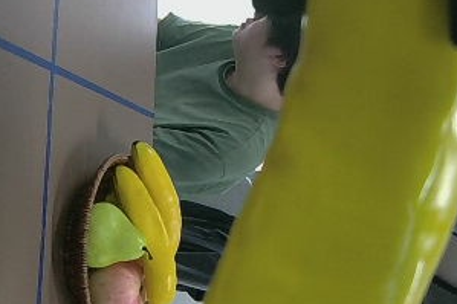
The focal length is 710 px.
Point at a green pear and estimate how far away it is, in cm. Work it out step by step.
Location: (116, 242)
Endpoints: (116, 206), (116, 261)
Span in pixels = 261 - 206 = 55 px
Physical span ~ 6.4 cm
Depth = focal length * physical span / span in pixels = 710 * 6.4 / 55 = 82.6 cm
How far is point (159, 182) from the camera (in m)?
0.918
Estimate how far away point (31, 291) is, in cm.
75.3
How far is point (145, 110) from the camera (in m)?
1.148
